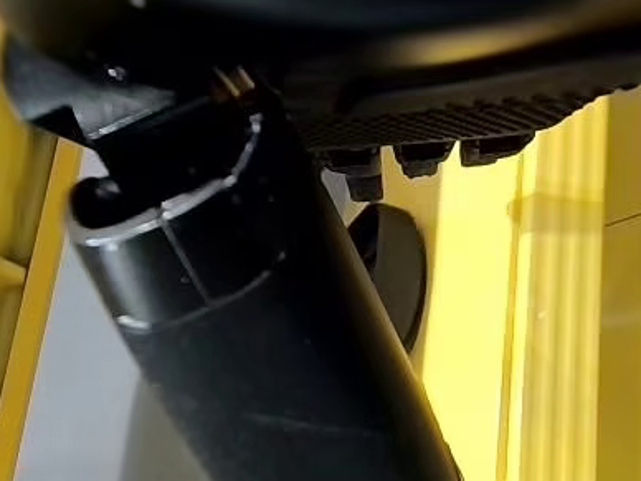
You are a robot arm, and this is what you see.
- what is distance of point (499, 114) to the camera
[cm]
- about 7.4 cm
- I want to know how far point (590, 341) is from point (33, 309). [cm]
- about 47.8 cm
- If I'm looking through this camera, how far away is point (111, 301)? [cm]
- about 6.3 cm
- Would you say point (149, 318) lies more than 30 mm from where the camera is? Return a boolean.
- true
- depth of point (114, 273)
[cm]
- about 6.1 cm
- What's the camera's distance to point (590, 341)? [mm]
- about 261 mm
